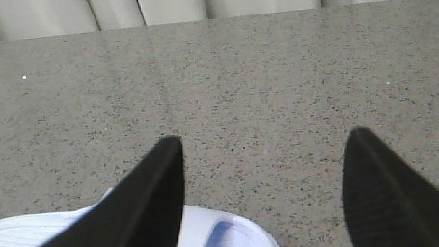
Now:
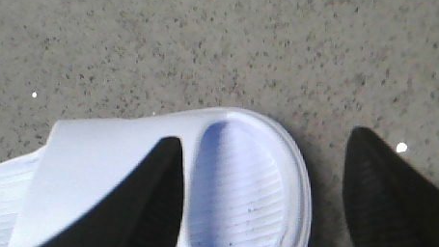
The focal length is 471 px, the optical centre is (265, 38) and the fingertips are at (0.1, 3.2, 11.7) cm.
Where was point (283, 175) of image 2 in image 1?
out of view
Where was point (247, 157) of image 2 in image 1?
out of view
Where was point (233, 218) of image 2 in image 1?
out of view
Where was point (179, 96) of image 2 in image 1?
[194, 201]
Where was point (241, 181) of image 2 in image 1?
out of view
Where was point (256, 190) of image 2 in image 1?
out of view
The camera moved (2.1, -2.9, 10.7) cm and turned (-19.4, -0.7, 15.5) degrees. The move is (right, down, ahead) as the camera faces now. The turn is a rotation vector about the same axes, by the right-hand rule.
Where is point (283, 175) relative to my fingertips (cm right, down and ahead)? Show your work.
In image 1: out of view, so can't triangulate
Estimated depth ≈ 21.2 cm
Right of the camera = (x - centre x) × depth / focal length = (283 - 265) × 21.2 / 471 = 0.8 cm
Down from the camera = (y - centre y) × depth / focal length = (175 - 38) × 21.2 / 471 = 6.2 cm
Offset = (right, down, depth) - fingertips = (0.8, 6.2, 21.2) - (0.1, 3.2, 11.7) = (0.7, 3.0, 9.5) cm
Would the fingertips close on that exact spot? no
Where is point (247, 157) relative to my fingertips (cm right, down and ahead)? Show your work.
In image 1: out of view, so can't triangulate
Estimated depth ≈ 23.3 cm
Right of the camera = (x - centre x) × depth / focal length = (247 - 265) × 23.3 / 471 = -0.9 cm
Down from the camera = (y - centre y) × depth / focal length = (157 - 38) × 23.3 / 471 = 5.9 cm
Offset = (right, down, depth) - fingertips = (-0.9, 5.9, 23.3) - (0.1, 3.2, 11.7) = (-1.0, 2.7, 11.6) cm
Would the fingertips close on that exact spot? no
